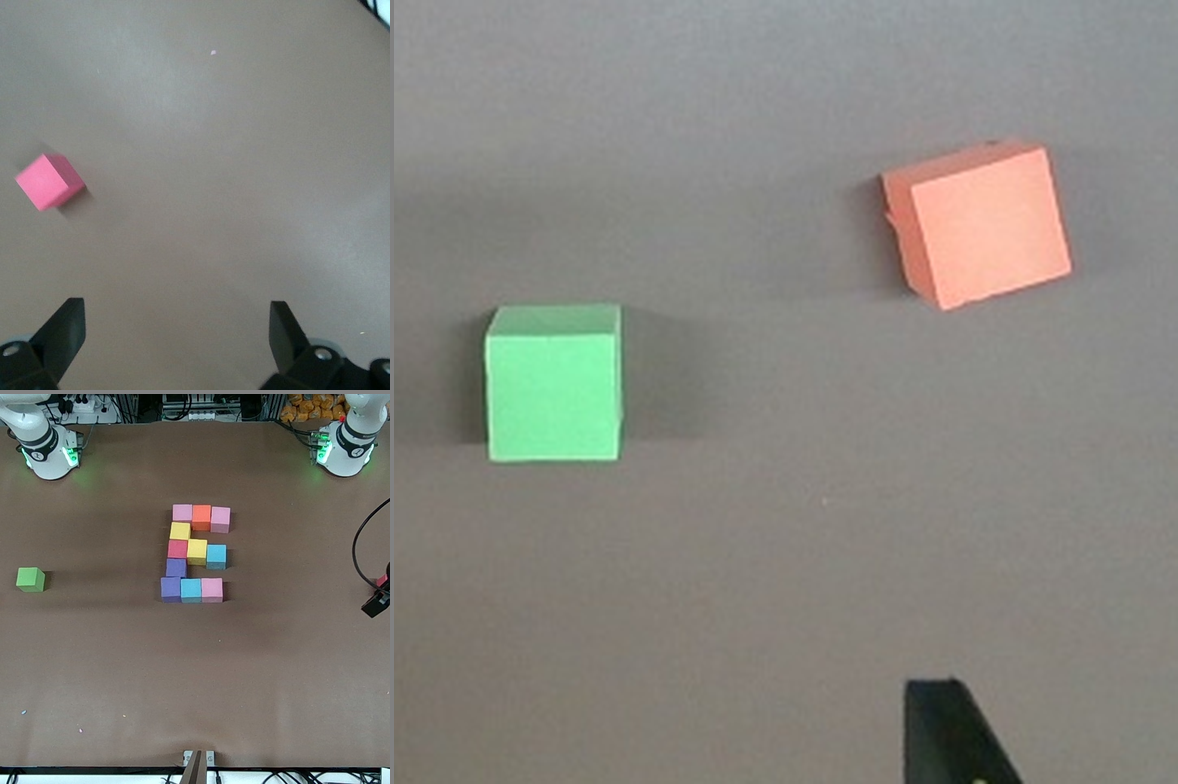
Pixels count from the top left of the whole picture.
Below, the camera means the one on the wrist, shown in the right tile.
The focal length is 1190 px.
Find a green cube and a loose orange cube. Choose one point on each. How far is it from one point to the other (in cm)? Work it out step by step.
Green cube: at (558, 381), depth: about 53.6 cm
Loose orange cube: at (977, 225), depth: about 52.0 cm
Difference in the image plane: about 19.8 cm
Depth difference = 53.6 - 52.0 = 1.6 cm
Total distance = sqrt(difference in the image plane^2 + depth difference^2) = sqrt(19.8^2 + 1.6^2) = 19.9 cm
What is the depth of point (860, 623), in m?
0.621
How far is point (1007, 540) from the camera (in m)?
0.613
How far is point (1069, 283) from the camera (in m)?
0.587
